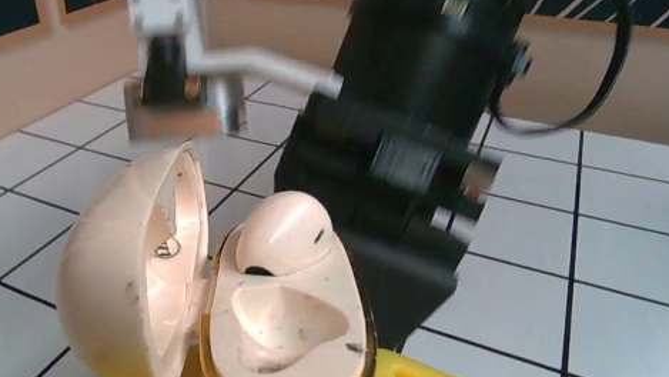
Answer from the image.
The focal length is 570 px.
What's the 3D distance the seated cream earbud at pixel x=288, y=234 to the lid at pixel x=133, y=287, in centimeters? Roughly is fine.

Around 3 cm.

